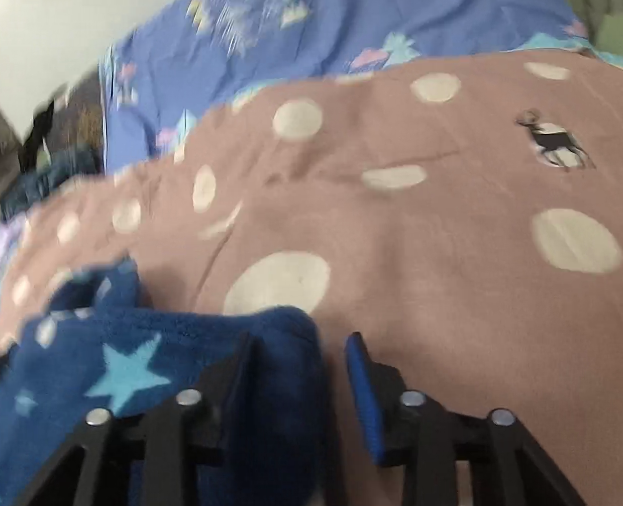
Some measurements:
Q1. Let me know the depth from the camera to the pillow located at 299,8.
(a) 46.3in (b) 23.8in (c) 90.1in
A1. b

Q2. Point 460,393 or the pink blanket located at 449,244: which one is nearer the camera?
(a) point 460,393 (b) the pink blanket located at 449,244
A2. a

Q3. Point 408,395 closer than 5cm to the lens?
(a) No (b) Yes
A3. a

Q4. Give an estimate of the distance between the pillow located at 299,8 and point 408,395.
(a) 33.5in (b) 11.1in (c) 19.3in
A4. a

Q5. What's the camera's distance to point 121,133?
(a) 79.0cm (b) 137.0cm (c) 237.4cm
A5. a

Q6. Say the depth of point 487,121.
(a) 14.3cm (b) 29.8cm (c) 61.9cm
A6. b

